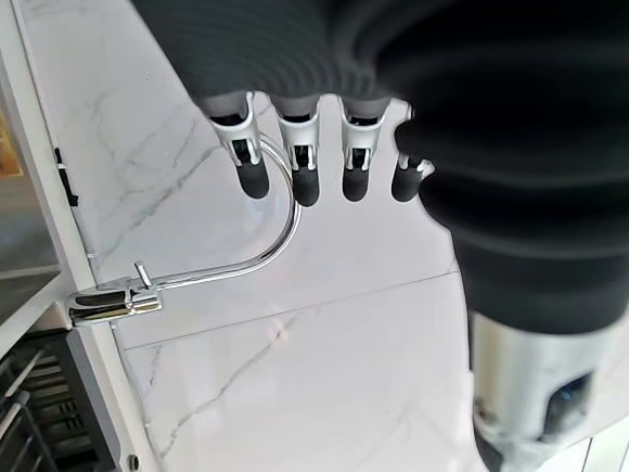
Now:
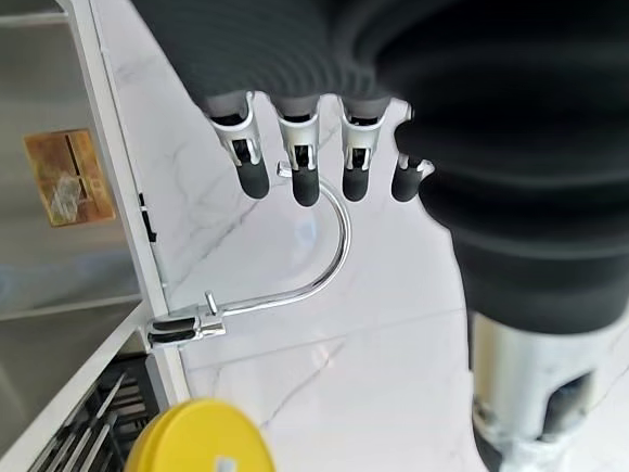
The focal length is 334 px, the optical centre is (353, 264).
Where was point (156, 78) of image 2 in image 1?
[73, 13]
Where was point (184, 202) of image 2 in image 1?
[111, 161]
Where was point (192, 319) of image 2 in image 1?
[122, 293]
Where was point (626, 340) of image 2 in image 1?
hidden
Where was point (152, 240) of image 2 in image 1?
[73, 204]
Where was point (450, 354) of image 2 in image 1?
[402, 326]
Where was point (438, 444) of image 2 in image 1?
[388, 412]
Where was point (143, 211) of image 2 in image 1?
[61, 169]
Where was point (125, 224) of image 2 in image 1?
[36, 184]
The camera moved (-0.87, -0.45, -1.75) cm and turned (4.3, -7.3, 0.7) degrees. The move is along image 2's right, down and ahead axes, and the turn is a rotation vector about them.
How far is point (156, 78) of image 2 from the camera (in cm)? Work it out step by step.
In image 1: (73, 13)
Lens distortion: small
With the camera's turn undone = (73, 13) rotated by (-4.3, 7.3, -0.7) degrees = (147, 72)
Disparity in x = 147 − 156 = -9 px, too small to triangulate
Depth by eye ≈ 49.9 cm
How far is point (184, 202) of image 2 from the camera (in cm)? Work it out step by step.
In image 1: (111, 161)
Lens distortion: small
With the camera's turn undone = (111, 161) rotated by (-4.3, 7.3, -0.7) degrees = (173, 197)
Disparity in x = 173 − 184 = -11 px
Pixels from centre = 173 − 353 = -180 px
Depth = (focal length × move right − pixels from centre × move ahead) / disparity = (334 × (-0.87) − (-180) × (-1.75)) / (-11) = (-290.58 − 315) / (-11) = -605.58 / (-11) = 55.1 cm
